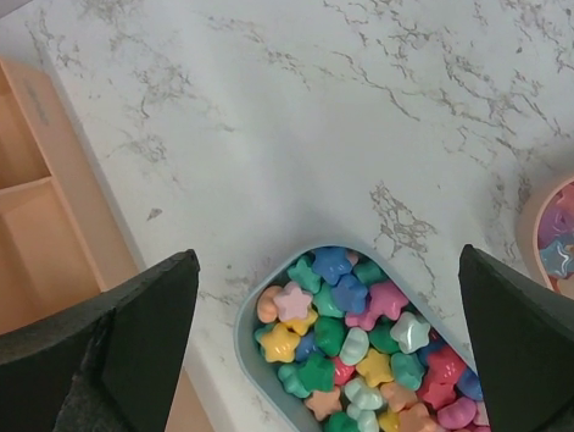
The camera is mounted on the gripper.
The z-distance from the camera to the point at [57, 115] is 33.0 centimetres.
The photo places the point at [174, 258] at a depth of 13.9 centimetres.
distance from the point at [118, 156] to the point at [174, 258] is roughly 22.0 centimetres
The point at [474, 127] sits 29.0 centimetres from the camera.
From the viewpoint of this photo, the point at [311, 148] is 31.0 centimetres away.
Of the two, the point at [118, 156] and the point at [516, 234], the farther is the point at [118, 156].
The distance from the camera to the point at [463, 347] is 29.6 centimetres.
